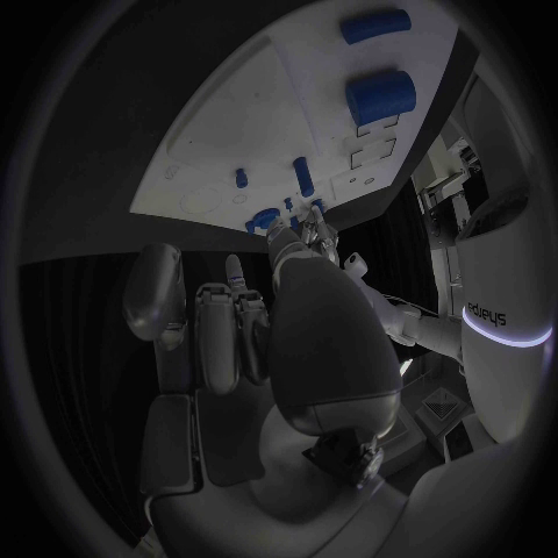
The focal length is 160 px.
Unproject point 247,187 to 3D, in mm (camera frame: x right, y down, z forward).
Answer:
(-38, -96, 194)

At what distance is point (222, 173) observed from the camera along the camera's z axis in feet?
0.498

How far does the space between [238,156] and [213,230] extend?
0.691 feet

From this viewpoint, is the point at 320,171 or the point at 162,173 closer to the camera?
the point at 162,173

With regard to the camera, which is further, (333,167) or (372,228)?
(372,228)

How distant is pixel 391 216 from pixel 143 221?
1.680 meters

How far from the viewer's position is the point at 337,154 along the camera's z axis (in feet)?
0.612

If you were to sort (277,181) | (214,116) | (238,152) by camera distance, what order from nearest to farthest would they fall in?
(214,116), (238,152), (277,181)

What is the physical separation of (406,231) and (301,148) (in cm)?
152.6

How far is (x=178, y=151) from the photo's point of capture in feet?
0.333

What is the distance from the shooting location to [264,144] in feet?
0.434

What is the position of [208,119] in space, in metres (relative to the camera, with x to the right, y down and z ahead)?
(-0.050, -0.096, 0.088)

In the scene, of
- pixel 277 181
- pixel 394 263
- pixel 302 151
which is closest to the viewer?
pixel 302 151

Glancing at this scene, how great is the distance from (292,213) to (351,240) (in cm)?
125.6

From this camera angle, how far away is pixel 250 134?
0.379ft

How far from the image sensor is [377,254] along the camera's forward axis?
129.6 cm

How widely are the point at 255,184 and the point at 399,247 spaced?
152.5 cm

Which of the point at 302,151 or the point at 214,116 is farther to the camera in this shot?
the point at 302,151

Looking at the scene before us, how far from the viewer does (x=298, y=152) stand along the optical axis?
0.155 m

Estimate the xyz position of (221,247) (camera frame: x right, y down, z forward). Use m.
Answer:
(-0.160, -0.072, 0.446)

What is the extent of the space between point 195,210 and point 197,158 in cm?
12.0

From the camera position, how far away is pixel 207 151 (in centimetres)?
11.7

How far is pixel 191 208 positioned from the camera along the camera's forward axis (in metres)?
0.212
